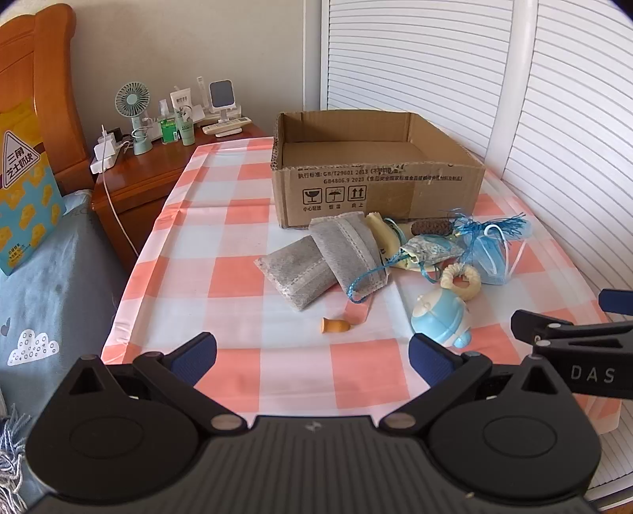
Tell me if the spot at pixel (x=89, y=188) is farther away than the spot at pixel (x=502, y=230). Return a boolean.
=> true
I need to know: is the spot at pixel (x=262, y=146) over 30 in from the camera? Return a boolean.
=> false
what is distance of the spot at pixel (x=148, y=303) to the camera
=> Looks like 10.2 in.
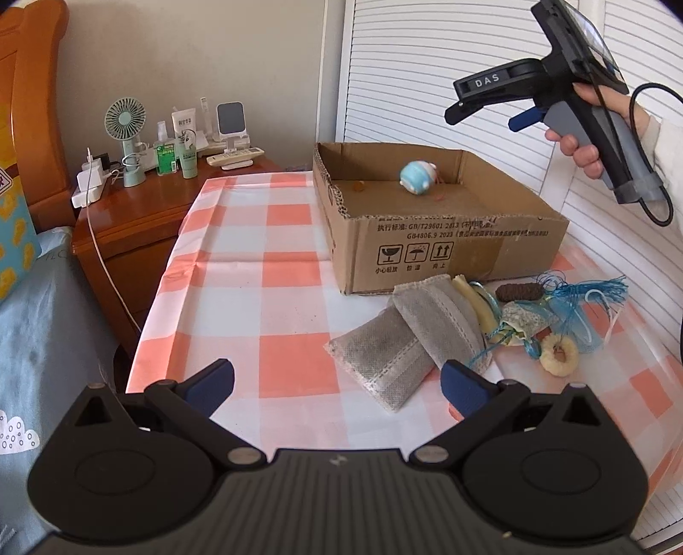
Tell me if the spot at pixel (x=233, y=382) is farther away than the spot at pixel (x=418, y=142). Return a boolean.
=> false
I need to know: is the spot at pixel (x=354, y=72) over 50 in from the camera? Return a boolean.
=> false
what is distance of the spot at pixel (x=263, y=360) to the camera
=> Looks like 8.9 in.
